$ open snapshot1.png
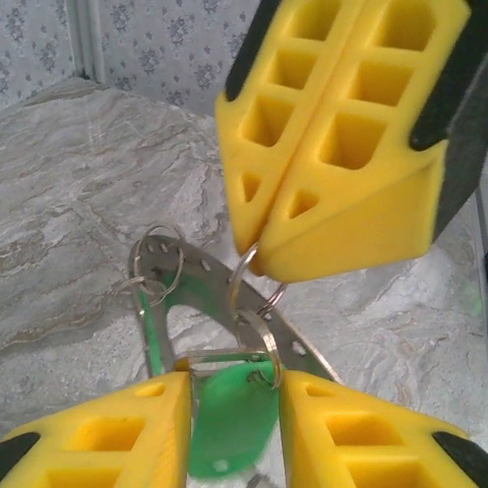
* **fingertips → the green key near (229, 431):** 2 centimeters
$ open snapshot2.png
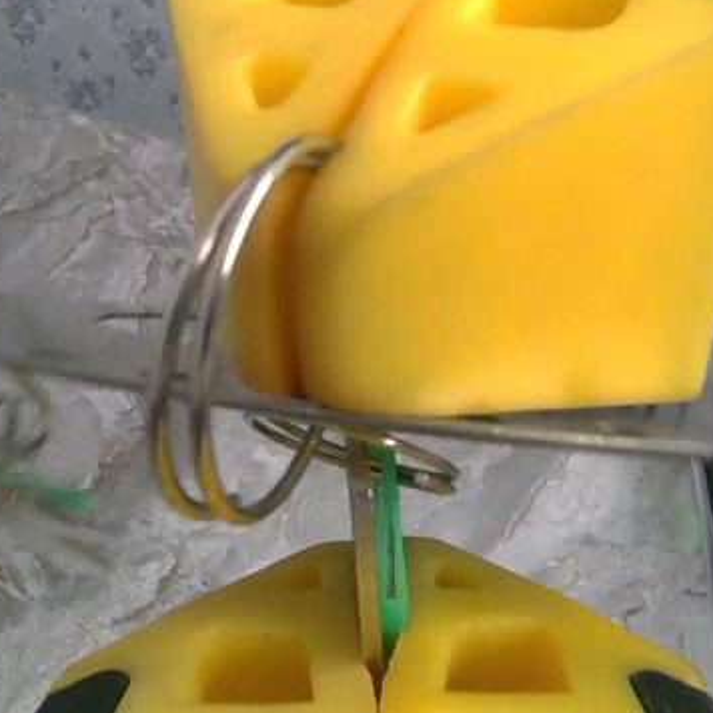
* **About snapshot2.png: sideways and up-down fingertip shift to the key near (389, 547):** 0 centimeters right; 2 centimeters up
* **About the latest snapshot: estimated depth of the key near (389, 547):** 7 centimeters
